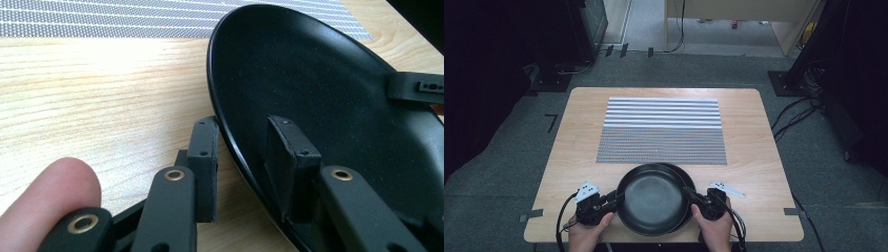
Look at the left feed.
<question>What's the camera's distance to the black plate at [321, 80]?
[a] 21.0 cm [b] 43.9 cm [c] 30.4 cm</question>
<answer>a</answer>
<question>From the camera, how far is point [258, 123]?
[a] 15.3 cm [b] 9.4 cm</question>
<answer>a</answer>
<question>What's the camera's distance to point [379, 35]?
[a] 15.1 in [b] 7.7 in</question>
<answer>a</answer>
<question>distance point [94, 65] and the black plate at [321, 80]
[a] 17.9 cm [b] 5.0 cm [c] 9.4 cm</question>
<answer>a</answer>
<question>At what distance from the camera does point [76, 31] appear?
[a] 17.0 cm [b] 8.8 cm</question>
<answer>a</answer>
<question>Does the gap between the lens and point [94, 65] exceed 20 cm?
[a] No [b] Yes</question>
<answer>a</answer>
